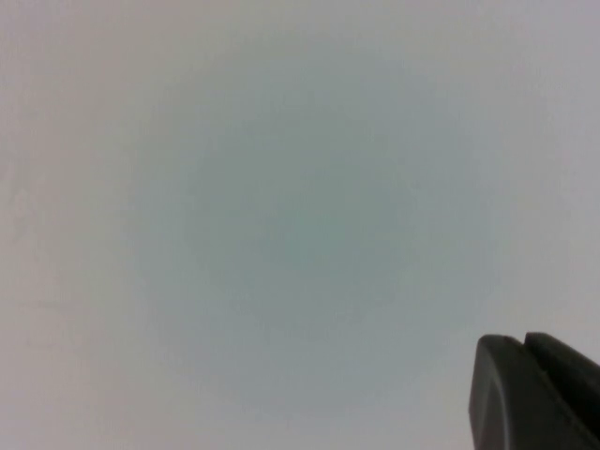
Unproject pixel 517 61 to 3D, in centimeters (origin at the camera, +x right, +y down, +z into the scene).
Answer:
(24.0, -18.7, 62.1)

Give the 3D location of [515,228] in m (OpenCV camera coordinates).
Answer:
(0.243, -0.005, 0.634)

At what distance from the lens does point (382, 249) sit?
2.102ft

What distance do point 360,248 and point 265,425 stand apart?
9.07 inches

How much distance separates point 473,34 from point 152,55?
1.160 ft

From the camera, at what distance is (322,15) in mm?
625

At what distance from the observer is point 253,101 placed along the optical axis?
0.635m

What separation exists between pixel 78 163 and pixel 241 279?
227 millimetres

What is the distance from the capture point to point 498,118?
62.7 cm

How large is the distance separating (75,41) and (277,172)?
26.6cm

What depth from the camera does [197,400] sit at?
2.151 feet

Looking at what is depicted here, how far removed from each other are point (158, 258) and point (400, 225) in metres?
0.278

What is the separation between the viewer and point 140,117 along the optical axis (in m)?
0.640

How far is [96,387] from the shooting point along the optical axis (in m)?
0.658

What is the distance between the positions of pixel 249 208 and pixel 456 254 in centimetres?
23.8

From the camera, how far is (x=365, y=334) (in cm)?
64.9

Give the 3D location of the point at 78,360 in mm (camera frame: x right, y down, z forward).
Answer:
(-251, 147, 658)

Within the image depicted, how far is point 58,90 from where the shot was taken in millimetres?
639
